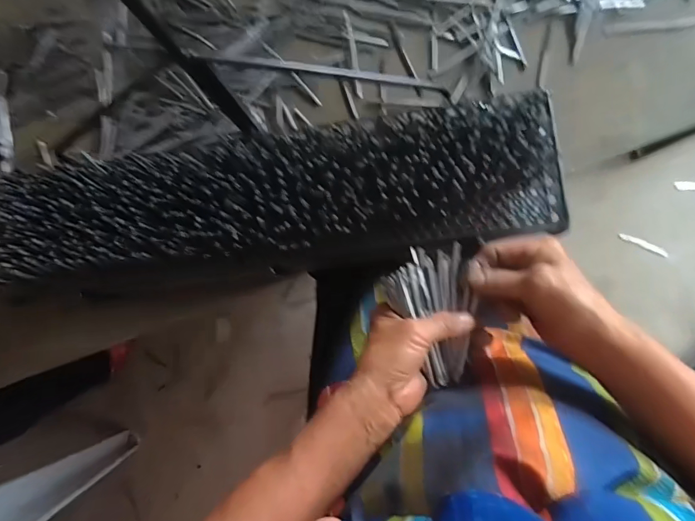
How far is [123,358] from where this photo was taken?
1.004 meters

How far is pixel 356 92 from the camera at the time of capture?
53.5 centimetres

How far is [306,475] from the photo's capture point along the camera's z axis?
0.330 metres

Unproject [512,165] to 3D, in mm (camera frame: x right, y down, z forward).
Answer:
(152, -88, 390)

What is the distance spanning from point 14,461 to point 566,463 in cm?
93.6

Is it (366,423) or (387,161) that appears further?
(387,161)

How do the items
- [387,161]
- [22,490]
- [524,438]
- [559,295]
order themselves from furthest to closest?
1. [22,490]
2. [387,161]
3. [559,295]
4. [524,438]

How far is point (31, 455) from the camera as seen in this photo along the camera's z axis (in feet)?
2.660

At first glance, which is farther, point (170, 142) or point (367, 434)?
point (170, 142)

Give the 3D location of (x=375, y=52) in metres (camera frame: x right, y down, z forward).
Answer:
(0.036, -0.264, 0.536)

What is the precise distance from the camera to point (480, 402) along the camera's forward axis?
34.3 cm

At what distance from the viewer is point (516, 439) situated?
0.963ft

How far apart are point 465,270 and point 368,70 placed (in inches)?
12.12

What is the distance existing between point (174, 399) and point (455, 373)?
0.866 meters

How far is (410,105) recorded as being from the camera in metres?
0.530

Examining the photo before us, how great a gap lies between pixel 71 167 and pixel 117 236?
0.096 m

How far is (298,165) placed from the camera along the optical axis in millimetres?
410

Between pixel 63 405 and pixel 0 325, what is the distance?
0.381 meters

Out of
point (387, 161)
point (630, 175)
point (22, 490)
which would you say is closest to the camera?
point (387, 161)

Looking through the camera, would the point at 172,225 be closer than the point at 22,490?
Yes

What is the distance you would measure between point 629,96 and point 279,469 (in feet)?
1.831

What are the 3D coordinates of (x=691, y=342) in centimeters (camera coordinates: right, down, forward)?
(75.1, 17.8, 92.5)

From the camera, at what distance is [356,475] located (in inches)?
13.54
